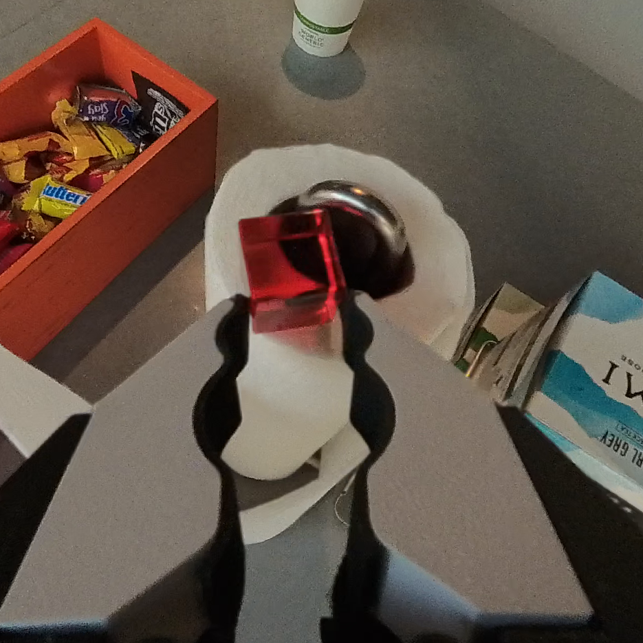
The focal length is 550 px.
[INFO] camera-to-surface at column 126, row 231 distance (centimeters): 44.2
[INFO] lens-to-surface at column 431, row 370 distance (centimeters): 10.5
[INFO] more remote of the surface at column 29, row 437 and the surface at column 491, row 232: surface at column 491, row 232
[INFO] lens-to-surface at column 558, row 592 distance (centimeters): 6.6
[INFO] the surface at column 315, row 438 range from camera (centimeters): 18.3
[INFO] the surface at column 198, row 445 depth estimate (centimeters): 8.6
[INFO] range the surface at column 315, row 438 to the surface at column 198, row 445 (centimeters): 10.0
